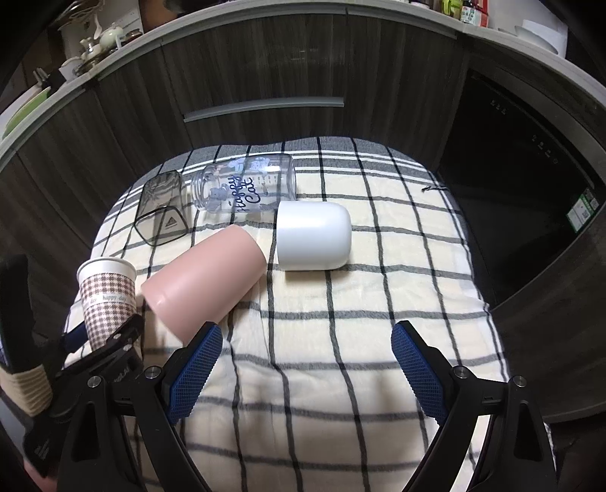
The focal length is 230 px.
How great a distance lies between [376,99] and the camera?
614mm

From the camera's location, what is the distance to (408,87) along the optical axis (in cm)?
55.2

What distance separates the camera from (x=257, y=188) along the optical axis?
0.23 m

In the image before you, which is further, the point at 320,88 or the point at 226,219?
the point at 320,88

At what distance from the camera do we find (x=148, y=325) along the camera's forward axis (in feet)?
0.68

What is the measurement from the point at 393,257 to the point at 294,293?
11.4 cm

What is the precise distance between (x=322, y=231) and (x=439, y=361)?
140 mm

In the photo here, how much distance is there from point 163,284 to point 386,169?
328 mm

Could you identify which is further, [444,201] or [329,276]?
[444,201]

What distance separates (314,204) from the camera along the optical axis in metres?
0.20

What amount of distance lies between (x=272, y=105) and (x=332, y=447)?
0.85 metres

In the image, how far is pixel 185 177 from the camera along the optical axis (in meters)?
0.34

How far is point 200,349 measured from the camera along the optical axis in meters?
0.09

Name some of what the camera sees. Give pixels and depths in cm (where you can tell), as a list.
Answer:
- clear printed bottle (245, 186)
- white cup (313, 235): 19.2 cm
- smoky square tumbler (161, 208): 22.7 cm
- cloth (341, 341): 19.8 cm
- pink cup (207, 276): 17.2 cm

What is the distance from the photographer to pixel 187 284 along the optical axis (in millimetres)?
163

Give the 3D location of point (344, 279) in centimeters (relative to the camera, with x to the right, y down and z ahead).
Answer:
(3.7, 2.0, 23.2)

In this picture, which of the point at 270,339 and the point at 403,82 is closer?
the point at 270,339

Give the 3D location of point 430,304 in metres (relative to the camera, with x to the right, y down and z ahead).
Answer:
(0.126, 0.046, 0.210)
